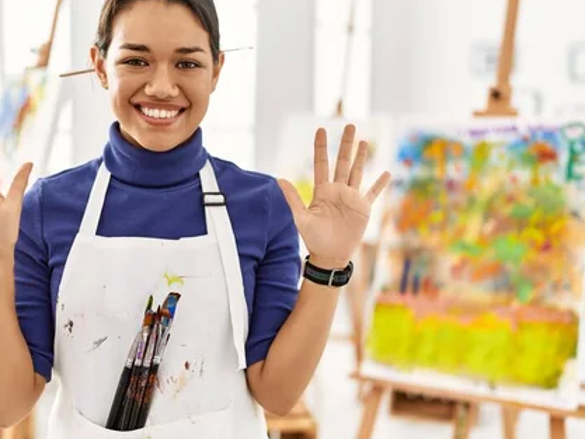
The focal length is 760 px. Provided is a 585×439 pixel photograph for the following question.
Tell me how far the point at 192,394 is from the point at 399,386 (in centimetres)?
105

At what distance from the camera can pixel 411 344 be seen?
2070mm

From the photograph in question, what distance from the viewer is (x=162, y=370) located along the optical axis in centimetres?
106

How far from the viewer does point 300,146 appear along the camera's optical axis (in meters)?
3.61

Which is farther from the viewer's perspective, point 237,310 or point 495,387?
point 495,387

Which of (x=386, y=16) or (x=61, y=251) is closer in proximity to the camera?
(x=61, y=251)

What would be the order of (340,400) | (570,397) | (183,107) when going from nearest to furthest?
(183,107) → (570,397) → (340,400)

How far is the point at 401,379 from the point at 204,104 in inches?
48.4

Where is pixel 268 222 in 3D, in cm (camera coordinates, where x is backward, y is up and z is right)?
(-110, 0, -3)

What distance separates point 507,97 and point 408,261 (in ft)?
1.72

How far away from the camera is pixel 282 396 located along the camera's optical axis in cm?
110

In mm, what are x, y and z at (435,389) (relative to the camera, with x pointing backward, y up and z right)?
(-1996, -438, 368)

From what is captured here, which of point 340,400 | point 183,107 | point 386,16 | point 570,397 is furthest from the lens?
point 386,16

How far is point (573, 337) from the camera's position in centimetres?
191

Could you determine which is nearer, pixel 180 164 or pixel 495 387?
pixel 180 164

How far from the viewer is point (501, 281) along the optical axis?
2.04 metres

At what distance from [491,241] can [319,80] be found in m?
2.98

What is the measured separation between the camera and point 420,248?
84.3 inches

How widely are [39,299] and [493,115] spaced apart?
1460 millimetres

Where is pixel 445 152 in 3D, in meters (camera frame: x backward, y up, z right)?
(-2.15, 0.19, 0.43)

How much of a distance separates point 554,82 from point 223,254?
504cm

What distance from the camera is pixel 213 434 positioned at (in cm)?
109

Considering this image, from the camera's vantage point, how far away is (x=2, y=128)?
2198 millimetres
